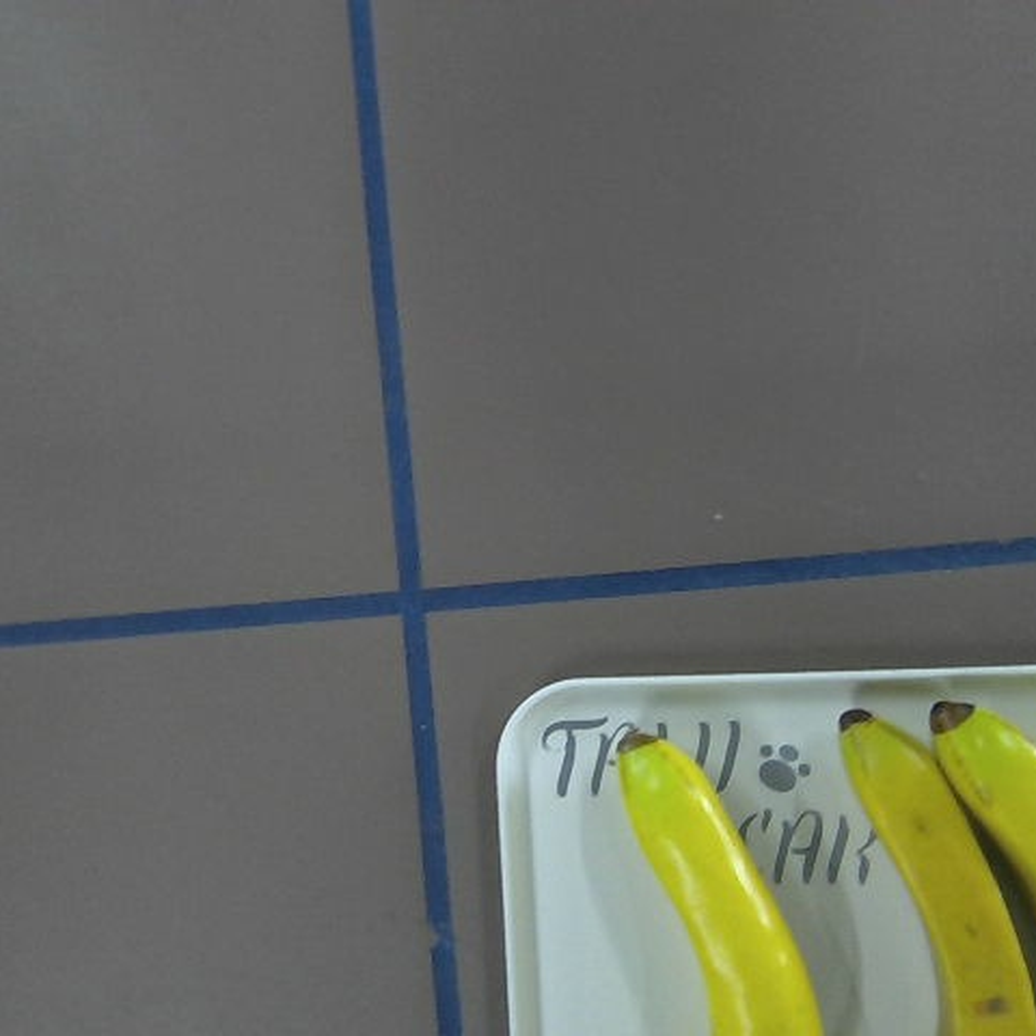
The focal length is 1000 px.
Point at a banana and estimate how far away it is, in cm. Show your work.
Pixel: (758, 983)
Opposite edges: (674, 904), (756, 871)
Size in pixels = sqrt((756 - 674)^2 + (904 - 871)^2) = 88 px
True size: about 3.2 cm
Distance from the camera = focal length * true size / size in pixels = 1000 * 3.2 / 88 = 36.4 cm
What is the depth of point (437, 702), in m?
0.414
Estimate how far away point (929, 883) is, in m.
0.357
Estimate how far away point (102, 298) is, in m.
0.441
